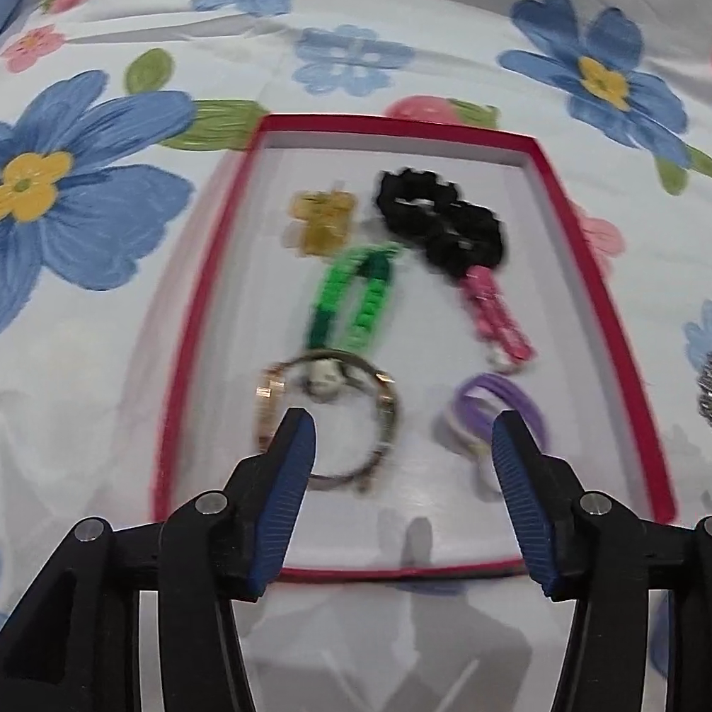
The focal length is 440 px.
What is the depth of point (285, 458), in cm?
9.3
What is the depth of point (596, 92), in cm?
44.1
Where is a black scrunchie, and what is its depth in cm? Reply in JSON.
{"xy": [441, 219], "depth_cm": 27.0}
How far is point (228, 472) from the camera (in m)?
0.166
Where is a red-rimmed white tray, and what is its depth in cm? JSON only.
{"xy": [594, 297], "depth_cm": 23.5}
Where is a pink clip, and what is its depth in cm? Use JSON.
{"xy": [495, 315], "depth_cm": 22.7}
